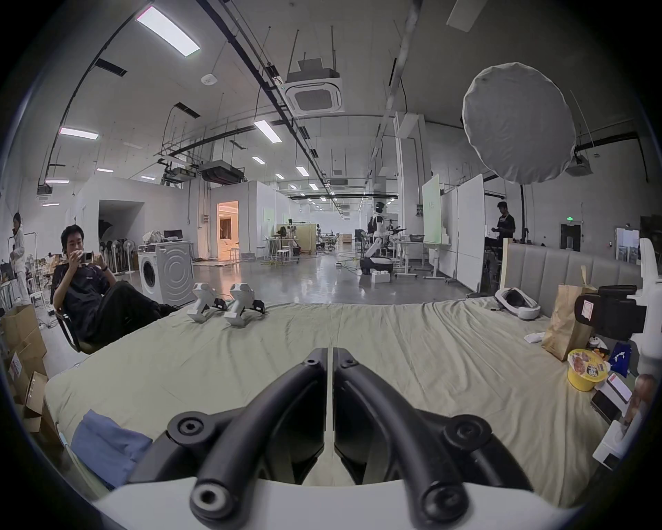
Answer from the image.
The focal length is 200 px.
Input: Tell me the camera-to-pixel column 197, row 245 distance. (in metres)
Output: 6.20 m
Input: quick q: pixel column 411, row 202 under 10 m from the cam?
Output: Yes
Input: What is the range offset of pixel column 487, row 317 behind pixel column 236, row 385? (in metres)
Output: 0.32 m
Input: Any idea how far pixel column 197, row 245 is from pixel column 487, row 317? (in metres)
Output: 7.99 m
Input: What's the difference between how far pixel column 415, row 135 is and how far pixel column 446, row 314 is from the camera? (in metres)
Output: 4.31 m
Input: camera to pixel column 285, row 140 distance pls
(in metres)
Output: 5.69 m
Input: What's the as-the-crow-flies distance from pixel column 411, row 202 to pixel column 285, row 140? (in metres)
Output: 4.63 m
